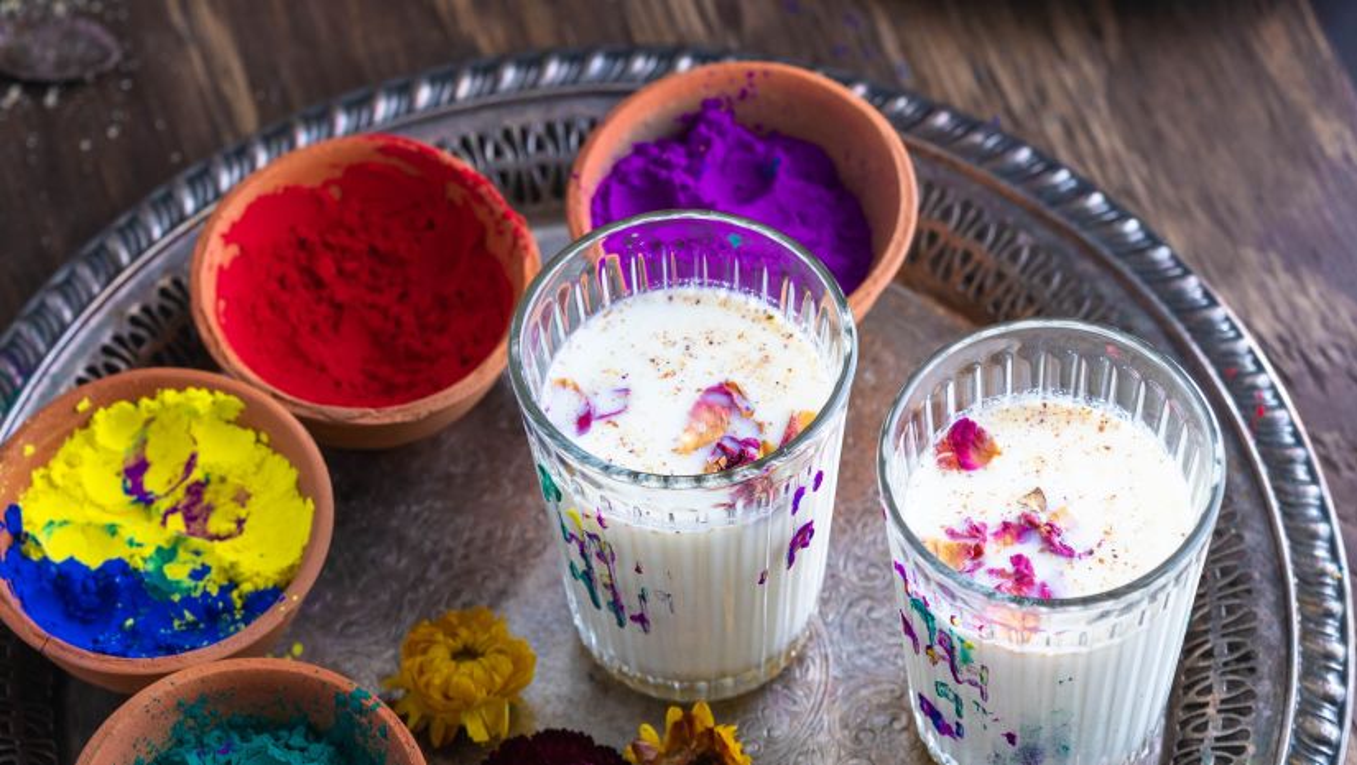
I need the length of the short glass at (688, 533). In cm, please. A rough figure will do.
11 centimetres
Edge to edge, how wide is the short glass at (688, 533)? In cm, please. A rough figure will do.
6 centimetres
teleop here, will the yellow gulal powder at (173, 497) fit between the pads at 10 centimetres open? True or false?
True
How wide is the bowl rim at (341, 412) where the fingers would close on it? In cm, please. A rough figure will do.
8 centimetres
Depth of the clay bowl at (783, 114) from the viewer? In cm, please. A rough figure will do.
69 centimetres
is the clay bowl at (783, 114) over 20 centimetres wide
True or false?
False
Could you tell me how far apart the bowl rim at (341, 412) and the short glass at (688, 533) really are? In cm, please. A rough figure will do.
11 centimetres
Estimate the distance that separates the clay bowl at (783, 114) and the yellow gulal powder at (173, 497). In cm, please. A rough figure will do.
18 centimetres
